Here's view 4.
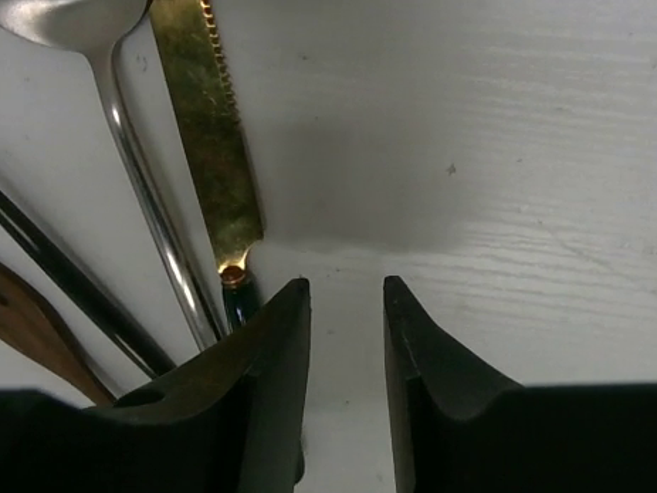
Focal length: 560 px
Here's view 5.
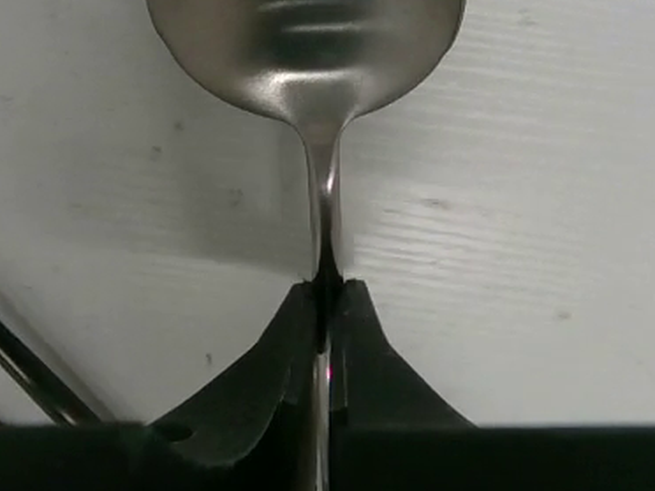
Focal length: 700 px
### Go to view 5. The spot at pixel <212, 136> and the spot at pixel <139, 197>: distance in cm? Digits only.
2.1

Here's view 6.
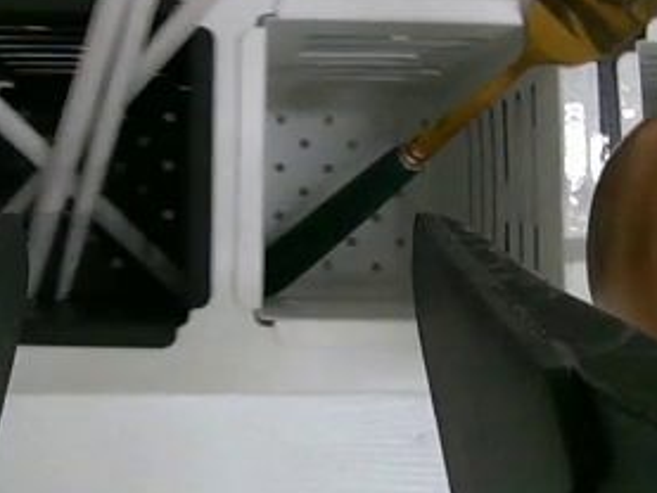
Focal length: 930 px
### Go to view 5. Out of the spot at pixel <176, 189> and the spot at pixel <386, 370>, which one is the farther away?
spot at pixel <176, 189>

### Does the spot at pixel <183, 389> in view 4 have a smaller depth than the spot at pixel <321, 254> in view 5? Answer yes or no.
yes

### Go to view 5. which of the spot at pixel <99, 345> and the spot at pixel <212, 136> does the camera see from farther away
spot at pixel <99, 345>

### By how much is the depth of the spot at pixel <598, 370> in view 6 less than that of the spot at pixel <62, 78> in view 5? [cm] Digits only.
4.8

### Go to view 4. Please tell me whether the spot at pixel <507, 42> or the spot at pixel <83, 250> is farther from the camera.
spot at pixel <83, 250>

